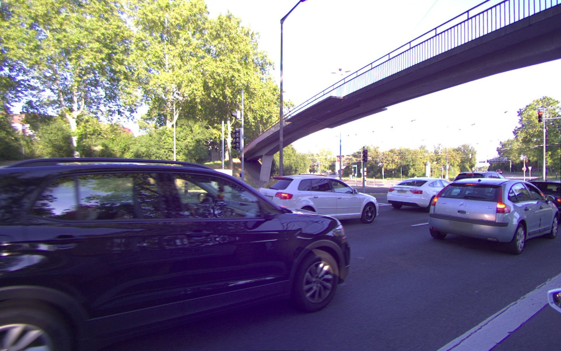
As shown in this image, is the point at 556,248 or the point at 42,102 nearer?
the point at 556,248

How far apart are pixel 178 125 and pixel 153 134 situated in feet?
11.0

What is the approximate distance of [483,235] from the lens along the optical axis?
582cm

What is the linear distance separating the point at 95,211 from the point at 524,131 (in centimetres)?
8075

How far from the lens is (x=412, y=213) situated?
1124 cm

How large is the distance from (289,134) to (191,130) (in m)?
14.1

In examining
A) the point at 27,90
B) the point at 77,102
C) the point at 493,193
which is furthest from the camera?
the point at 77,102

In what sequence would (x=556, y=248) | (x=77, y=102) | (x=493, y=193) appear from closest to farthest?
(x=493, y=193)
(x=556, y=248)
(x=77, y=102)

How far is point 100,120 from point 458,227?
4053cm

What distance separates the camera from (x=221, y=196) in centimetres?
339

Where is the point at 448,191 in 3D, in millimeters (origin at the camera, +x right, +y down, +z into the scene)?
(3720, 304, 6446)

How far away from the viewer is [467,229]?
6.02 metres

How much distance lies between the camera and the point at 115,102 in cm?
4091

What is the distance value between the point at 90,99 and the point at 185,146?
12967mm

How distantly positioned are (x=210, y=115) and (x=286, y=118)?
2516 centimetres

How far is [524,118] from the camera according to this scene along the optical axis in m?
64.0

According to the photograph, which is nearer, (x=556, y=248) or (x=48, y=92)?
(x=556, y=248)

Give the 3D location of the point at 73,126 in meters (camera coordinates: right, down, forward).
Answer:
(-23.67, -5.60, 32.56)

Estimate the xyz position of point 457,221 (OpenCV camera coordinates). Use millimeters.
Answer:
(3740, 902, 6143)

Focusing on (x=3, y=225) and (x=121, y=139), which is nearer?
(x=3, y=225)

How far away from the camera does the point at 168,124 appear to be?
38.7 metres

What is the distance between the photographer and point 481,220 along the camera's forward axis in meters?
5.80

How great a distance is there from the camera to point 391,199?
40.3ft
